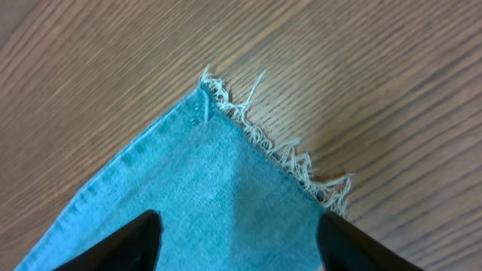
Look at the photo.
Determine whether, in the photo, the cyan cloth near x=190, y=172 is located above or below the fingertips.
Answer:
In the photo, the cyan cloth near x=190, y=172 is above the fingertips.
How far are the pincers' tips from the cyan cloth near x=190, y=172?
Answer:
10.1 cm away.
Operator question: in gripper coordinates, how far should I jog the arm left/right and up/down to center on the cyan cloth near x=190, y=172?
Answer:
Move 3.8 cm left and 3.3 cm down.
